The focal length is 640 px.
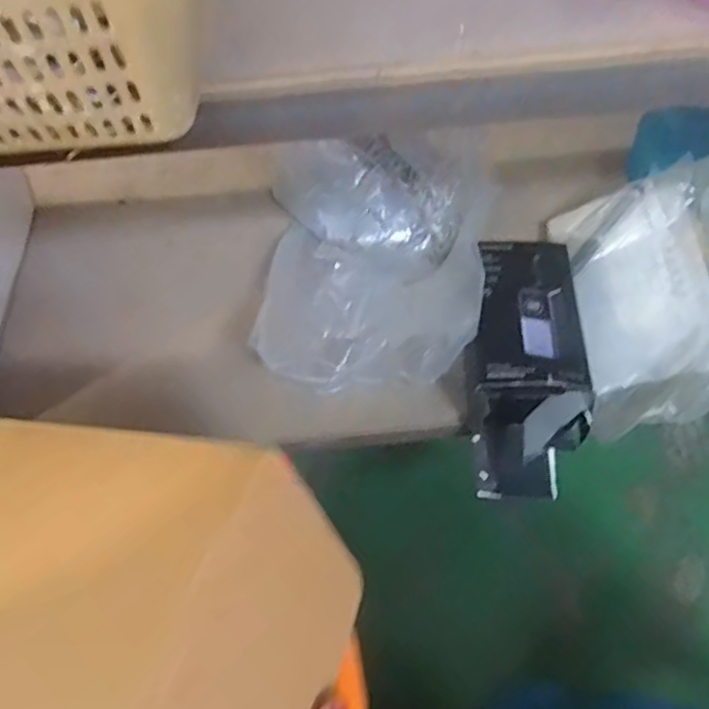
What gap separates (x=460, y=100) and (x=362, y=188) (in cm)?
39.4

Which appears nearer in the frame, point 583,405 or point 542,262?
point 583,405

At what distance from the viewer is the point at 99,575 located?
284 mm

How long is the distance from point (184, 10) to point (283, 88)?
81 millimetres

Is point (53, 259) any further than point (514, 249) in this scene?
Yes

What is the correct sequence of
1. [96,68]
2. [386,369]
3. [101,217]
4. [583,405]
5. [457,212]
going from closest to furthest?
[96,68], [583,405], [386,369], [457,212], [101,217]

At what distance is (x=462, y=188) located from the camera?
0.748m

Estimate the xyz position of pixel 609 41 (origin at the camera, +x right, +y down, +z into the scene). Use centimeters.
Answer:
(12.4, -15.2, 31.7)

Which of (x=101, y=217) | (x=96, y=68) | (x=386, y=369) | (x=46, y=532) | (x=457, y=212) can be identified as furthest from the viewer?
(x=101, y=217)

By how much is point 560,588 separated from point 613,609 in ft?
0.216

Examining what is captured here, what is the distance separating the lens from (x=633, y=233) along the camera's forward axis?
0.684 m

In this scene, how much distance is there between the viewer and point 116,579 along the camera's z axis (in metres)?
0.282

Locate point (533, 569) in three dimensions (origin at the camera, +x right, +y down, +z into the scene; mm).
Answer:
(229, 274, 811)

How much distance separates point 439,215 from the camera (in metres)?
0.726

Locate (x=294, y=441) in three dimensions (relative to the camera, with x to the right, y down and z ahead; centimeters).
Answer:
(-6.0, 8.7, 63.9)

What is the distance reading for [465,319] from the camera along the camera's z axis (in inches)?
23.85

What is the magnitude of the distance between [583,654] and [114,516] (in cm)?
62.0

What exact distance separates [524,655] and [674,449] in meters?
0.340

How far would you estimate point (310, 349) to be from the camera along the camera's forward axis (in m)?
0.632

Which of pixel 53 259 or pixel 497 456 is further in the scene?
pixel 53 259

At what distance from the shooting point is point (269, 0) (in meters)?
0.352

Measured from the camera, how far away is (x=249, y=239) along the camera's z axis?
77.2 cm

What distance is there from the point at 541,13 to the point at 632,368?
0.379 meters
